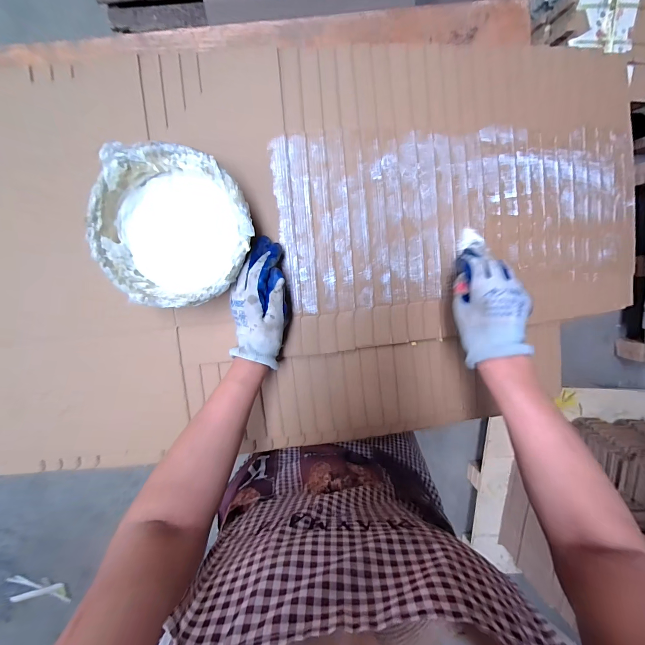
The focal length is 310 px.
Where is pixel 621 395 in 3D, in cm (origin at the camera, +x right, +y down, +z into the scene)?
(131.9, 32.3, 139.8)

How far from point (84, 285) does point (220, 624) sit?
0.885 m

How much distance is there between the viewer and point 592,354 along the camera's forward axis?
4.825 ft

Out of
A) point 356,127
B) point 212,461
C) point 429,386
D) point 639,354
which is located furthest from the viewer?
point 639,354

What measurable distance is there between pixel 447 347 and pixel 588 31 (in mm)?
1189

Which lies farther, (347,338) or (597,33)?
(597,33)

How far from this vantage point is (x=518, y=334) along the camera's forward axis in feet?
1.211

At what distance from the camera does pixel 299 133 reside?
435 mm

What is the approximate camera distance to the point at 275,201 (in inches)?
17.43

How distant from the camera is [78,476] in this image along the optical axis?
4.496 feet

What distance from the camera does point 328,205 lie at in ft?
1.474

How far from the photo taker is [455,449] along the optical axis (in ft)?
4.788

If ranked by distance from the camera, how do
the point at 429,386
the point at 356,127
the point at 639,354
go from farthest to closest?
the point at 639,354 → the point at 429,386 → the point at 356,127

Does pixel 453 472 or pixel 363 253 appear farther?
pixel 453 472

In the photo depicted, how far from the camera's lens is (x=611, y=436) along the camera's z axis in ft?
3.983

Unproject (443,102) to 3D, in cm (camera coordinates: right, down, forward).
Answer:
(17.8, -32.6, 46.1)

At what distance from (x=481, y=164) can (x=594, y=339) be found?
1447 mm

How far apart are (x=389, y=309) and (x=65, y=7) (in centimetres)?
162.2

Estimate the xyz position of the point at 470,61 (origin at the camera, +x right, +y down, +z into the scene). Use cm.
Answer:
(22.2, -39.0, 46.8)

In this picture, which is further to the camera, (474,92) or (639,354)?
(639,354)

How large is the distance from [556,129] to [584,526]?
558mm

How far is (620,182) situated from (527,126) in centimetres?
21.5

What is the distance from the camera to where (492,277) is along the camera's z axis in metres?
0.377
